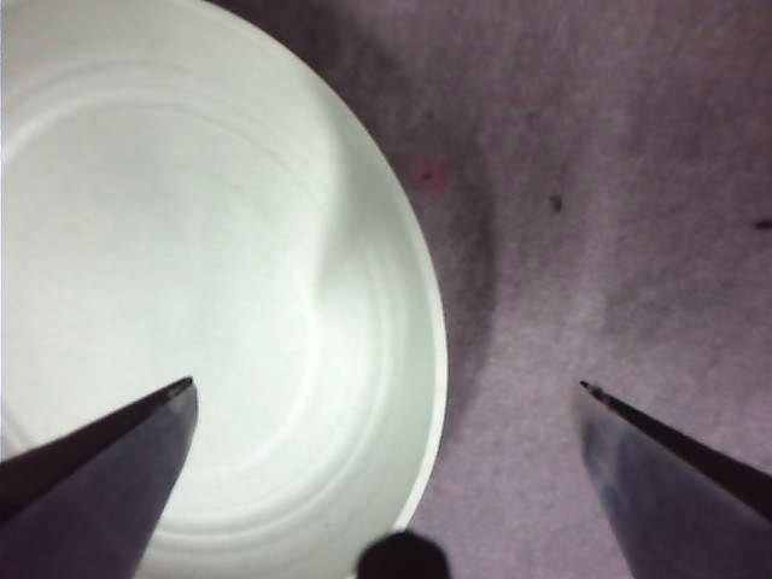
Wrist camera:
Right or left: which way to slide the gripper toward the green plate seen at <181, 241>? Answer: left
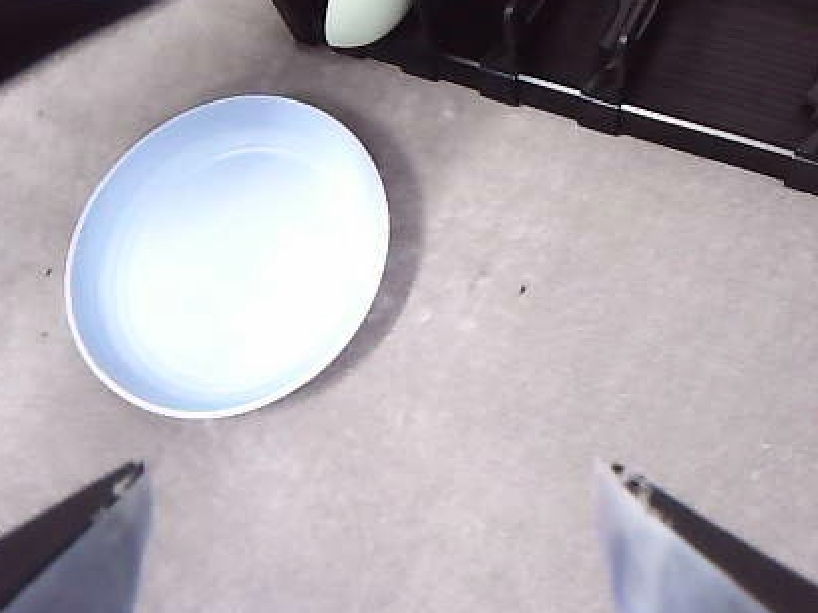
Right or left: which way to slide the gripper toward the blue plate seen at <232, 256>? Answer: left
